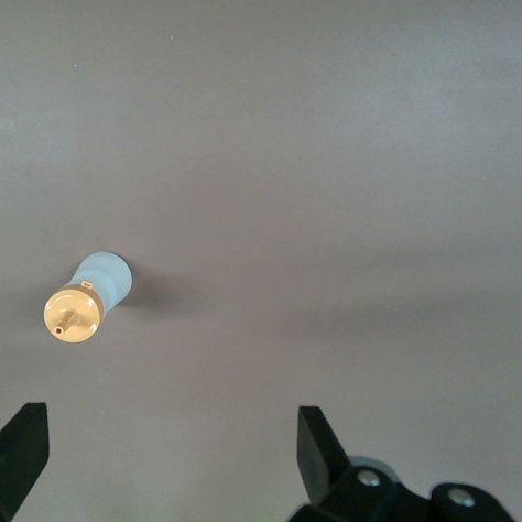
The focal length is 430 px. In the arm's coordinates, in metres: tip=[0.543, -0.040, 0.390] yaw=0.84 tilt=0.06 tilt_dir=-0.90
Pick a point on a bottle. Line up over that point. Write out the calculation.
Bottle: pixel (86, 300)
Where the gripper would land: (195, 254)
Offset right in the image ≈ -0.099 m
Offset up in the image ≈ -0.017 m
Image right, in the arm's axes = (cos(yaw), sin(yaw)) = (cos(0.84), sin(0.84)) = (0.667, 0.745)
Image up, in the arm's axes = (-sin(yaw), cos(yaw)) = (-0.745, 0.667)
Move = offset right × image right + offset up × image up = -0.099 × (0.667, 0.745) + (-0.017) × (-0.745, 0.667) = (-0.053, -0.085) m
Target = tip + move = (0.543, -0.040) + (-0.053, -0.085) = (0.490, -0.125) m
Distance to move = √((-0.053)² + (-0.085)²) = 0.100 m
Lined up to begin with (within 0.02 m)? 0.100 ≥ 0.02, so no
